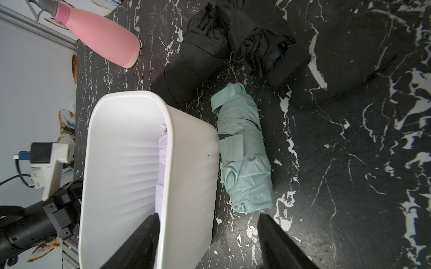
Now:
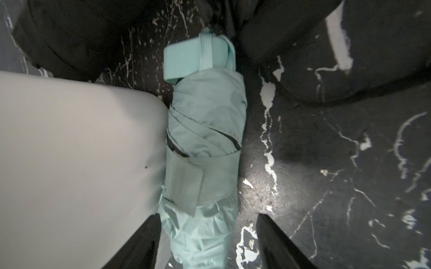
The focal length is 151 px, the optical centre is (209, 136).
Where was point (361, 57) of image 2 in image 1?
[331, 82]
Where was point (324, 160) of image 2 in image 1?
[325, 138]
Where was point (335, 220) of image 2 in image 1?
[342, 179]
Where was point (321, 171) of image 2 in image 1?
[325, 146]
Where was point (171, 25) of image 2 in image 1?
[227, 77]
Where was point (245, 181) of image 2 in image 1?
[276, 161]
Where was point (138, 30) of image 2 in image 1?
[207, 81]
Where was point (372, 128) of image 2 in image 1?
[347, 115]
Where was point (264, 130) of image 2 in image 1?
[284, 125]
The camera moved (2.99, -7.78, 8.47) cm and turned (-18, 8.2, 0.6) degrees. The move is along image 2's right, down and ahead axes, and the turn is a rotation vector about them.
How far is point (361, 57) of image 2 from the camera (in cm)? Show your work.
Match in image 1: (331, 82)
Lens distortion: small, but non-square pixels can throw off triangulation
Estimated depth ≈ 9.4 cm
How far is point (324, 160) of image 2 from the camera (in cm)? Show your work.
Match in image 1: (325, 138)
Lens distortion: small
Without the rotation = (325, 138) rotated by (18, -8.2, -0.6) degrees = (298, 90)
Shift in y = 90 - 160 = -70 px
Pixels from centre = 90 - 136 = -46 px
Depth = (focal length * move down - pixels from centre * move ahead) / shift = (151 * (-7.78) - (-46) * 8.47) / (-70) = (-1174.78 - (-389.62)) / (-70) = -785.16 / (-70) = 11.2 cm
